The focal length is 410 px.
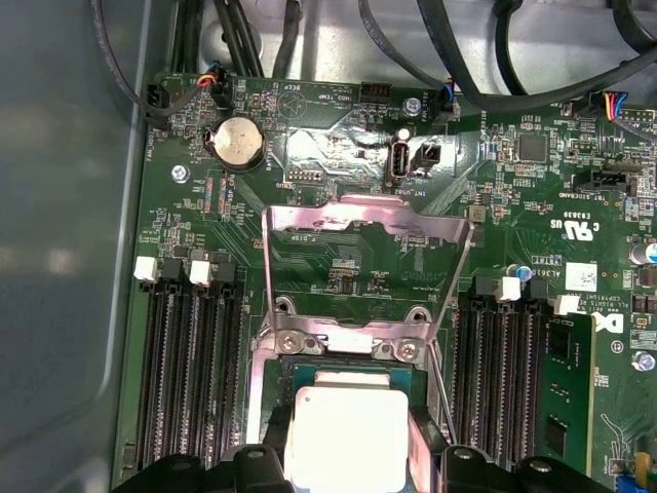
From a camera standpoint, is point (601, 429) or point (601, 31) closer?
point (601, 429)

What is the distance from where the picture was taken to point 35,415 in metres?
0.120

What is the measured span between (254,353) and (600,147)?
168mm

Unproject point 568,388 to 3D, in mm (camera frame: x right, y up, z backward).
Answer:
(85, -48, -142)

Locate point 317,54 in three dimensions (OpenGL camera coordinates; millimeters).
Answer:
(-4, 91, -188)

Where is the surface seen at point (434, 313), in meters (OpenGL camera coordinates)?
(0.043, -0.025, -0.163)

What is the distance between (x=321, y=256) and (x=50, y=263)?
9.3 cm

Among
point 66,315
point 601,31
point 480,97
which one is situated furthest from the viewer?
point 601,31

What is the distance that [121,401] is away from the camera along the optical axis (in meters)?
0.162

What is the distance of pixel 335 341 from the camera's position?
0.156 meters

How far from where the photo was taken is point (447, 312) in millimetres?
166

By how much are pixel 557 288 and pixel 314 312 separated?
0.101 m

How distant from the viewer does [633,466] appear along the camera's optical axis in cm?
16.2

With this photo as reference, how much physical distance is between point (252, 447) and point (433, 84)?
0.131 meters

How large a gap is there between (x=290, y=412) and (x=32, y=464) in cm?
7.8

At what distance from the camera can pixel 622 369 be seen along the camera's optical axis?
0.165 metres

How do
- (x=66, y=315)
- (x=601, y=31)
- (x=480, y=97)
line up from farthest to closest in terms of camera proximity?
(x=601, y=31) → (x=480, y=97) → (x=66, y=315)

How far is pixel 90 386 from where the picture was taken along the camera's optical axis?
0.484 feet

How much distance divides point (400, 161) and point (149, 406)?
5.46 inches

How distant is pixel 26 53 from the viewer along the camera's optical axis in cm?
10.4

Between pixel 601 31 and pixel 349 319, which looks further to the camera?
pixel 601 31

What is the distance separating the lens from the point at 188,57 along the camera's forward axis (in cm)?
18.8
